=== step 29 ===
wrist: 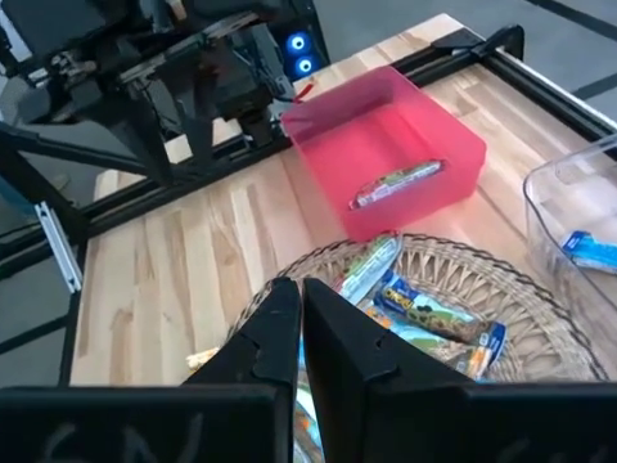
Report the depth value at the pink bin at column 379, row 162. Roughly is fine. 62 centimeters.
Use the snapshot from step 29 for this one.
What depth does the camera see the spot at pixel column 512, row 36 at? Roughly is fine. 66 centimeters.
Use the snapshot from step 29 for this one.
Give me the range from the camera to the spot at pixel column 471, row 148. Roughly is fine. 51 centimeters.
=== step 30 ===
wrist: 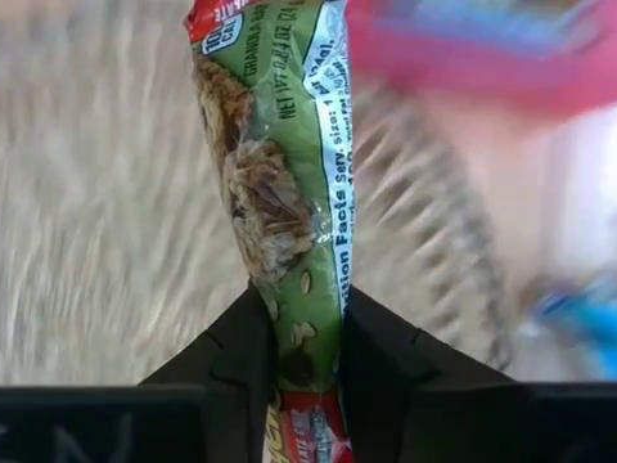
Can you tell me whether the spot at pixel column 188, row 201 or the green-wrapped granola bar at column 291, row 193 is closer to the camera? The green-wrapped granola bar at column 291, row 193.
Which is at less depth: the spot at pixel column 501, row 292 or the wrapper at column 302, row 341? The wrapper at column 302, row 341.
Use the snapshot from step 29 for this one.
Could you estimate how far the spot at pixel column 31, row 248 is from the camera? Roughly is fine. 73 centimeters.
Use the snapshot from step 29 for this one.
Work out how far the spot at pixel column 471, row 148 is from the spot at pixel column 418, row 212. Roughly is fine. 10 centimeters.
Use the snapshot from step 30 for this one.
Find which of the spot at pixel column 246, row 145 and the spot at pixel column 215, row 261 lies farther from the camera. The spot at pixel column 215, row 261.
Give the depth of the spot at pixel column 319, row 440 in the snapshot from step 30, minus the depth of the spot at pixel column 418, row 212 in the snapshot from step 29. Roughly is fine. -43 centimeters.
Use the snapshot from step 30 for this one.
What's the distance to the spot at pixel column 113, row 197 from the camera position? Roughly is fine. 21 centimeters.
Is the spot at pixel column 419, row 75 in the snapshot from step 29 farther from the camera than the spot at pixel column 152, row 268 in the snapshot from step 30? Yes.
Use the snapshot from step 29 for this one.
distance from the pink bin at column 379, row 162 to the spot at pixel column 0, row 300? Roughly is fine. 223 centimeters.
